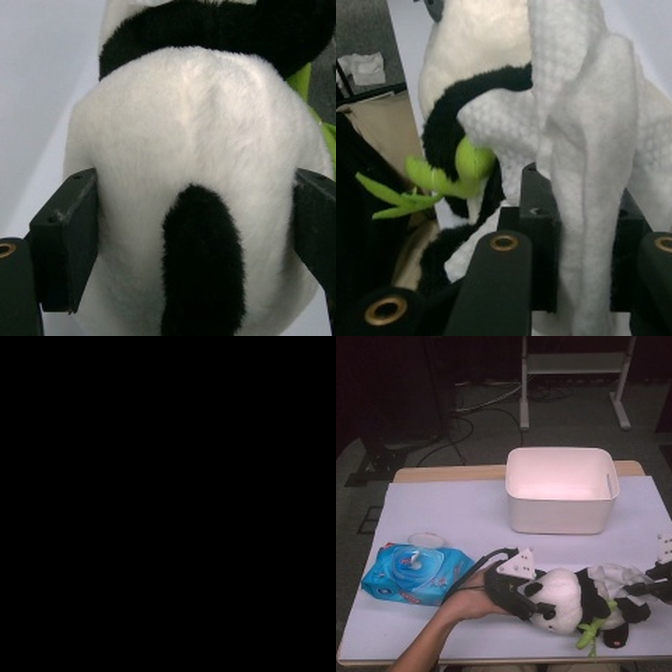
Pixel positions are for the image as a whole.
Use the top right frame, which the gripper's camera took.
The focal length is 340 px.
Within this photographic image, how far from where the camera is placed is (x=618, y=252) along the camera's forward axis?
77 millimetres

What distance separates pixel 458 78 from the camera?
0.184 m

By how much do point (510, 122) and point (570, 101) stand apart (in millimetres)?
36

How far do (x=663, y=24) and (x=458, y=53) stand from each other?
222 millimetres

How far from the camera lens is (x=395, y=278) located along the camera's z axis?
36.7cm

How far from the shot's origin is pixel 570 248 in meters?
0.078

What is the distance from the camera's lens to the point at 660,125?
9.7 cm

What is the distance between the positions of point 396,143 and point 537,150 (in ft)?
1.134

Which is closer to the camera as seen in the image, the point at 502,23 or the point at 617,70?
the point at 617,70

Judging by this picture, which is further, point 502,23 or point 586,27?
point 502,23

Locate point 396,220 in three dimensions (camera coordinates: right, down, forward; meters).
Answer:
(-0.117, 0.057, 0.391)

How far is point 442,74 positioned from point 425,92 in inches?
0.66

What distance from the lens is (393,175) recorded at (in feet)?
1.326

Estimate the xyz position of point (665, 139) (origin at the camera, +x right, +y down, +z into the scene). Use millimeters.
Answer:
(48, -8, 98)

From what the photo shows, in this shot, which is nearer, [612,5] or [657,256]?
[657,256]

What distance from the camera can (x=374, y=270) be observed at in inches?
13.97

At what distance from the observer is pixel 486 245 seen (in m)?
0.071
